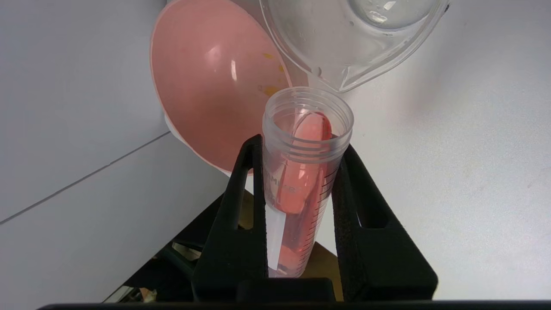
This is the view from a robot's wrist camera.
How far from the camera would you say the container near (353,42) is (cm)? 22.3
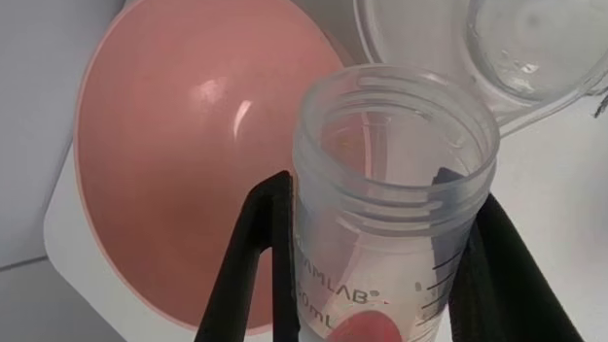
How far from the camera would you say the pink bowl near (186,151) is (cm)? 33.2
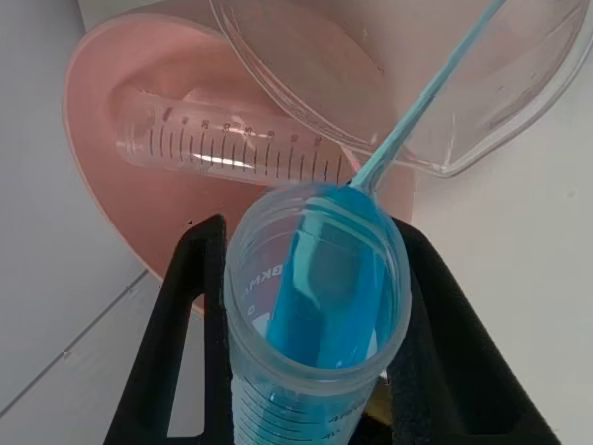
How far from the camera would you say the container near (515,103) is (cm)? 12.9
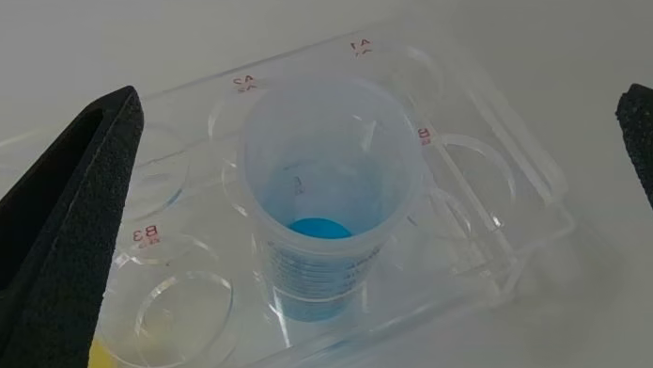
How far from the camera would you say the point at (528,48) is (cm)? 28.0
